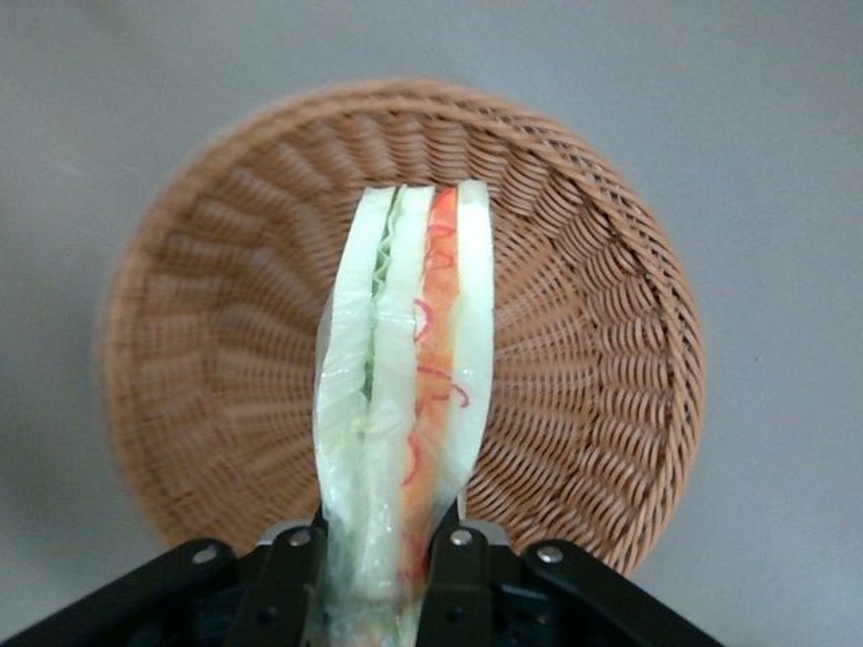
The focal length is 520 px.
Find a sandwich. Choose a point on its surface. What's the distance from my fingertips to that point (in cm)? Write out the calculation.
Where the fingertips would meet: pixel (396, 498), depth ≈ 16.3 cm
Sandwich: pixel (406, 406), depth ≈ 13.5 cm
Ahead = object depth − fingertip depth = 13.5 − 16.3 = -2.8 cm
Right of the fingertips ≈ 0.5 cm
Down from the fingertips ≈ -3.3 cm
Straight-line distance = √(ahead² + right² + down²) = √((-2.8)² + 0.5² + (-3.3)²) = 4.4 cm
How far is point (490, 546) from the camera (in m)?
0.12
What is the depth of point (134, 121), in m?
0.29
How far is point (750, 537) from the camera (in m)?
0.32
